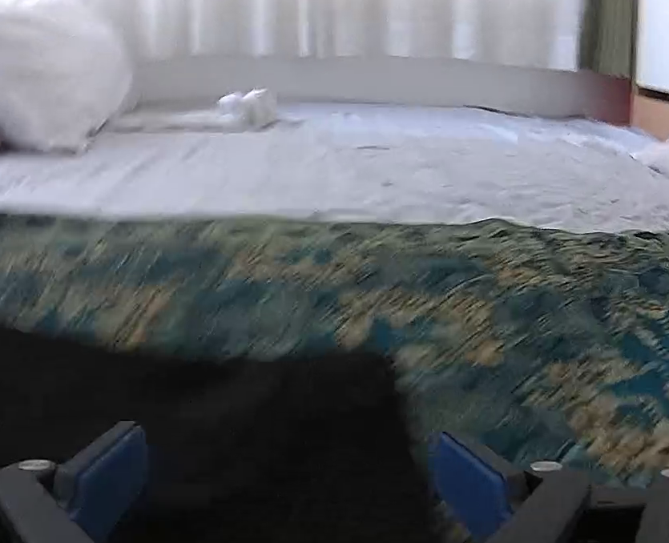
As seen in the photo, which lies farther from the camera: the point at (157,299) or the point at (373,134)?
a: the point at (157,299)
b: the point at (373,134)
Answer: b: the point at (373,134)
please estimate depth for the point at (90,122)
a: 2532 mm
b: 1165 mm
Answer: b: 1165 mm
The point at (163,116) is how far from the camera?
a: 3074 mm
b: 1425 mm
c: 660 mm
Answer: b: 1425 mm
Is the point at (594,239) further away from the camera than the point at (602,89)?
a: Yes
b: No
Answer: b: No
